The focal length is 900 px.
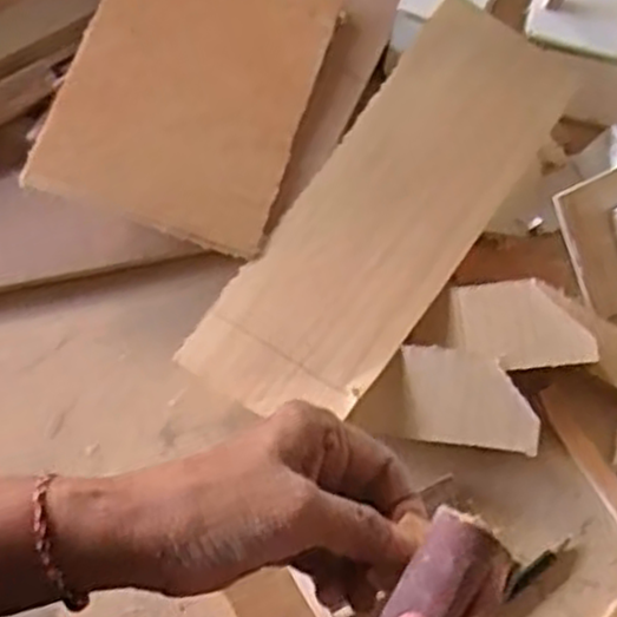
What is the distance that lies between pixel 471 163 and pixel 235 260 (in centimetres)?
15.3

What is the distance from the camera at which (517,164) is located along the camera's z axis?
550 millimetres

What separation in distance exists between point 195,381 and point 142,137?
0.149 metres

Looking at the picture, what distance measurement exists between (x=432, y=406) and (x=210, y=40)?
258mm

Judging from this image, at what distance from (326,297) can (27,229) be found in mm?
173

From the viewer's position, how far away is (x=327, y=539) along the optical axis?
31.1 cm

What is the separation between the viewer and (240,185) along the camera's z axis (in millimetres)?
531

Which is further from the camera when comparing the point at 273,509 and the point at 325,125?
the point at 325,125

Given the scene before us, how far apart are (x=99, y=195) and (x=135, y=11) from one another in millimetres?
119

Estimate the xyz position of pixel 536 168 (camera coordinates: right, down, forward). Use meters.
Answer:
(0.140, -0.086, 0.564)

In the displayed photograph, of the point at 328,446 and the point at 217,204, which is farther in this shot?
the point at 217,204

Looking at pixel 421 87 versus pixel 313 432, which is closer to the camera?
pixel 313 432

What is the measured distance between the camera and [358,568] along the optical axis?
0.331m

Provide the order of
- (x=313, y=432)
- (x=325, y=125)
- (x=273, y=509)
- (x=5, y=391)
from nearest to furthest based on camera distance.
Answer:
(x=273, y=509), (x=313, y=432), (x=5, y=391), (x=325, y=125)

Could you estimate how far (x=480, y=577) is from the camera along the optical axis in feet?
1.008

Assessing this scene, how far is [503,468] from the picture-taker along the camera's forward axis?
49.8 centimetres

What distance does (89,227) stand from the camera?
519 mm

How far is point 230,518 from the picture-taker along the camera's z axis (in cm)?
29.8

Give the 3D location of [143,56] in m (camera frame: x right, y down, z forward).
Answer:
(-0.098, -0.149, 0.547)

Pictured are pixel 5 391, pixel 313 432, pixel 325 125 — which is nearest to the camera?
pixel 313 432

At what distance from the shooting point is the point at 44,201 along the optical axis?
1.689ft

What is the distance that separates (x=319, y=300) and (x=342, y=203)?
0.064 metres

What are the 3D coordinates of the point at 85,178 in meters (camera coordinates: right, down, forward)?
(-0.127, -0.074, 0.521)
